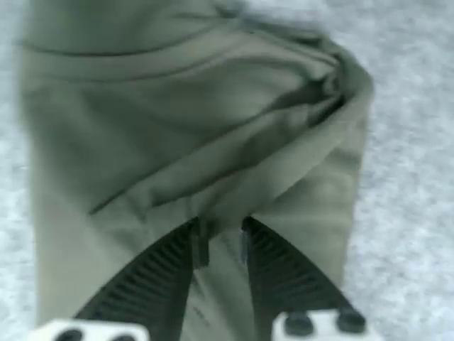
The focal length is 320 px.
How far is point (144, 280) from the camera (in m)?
0.095
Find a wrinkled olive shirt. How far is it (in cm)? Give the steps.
Position in the image: (178, 128)
Edge pixels: (30, 166), (358, 173)
Size in the image = sqrt((358 - 30)^2 + (173 - 166)^2) = 328 px
Physical size ≈ 13.5 cm
Depth = focal length * physical size / size in the image = 320 * 13.5 / 328 = 13.2 cm
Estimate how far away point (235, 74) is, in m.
0.117
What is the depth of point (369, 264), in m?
0.149
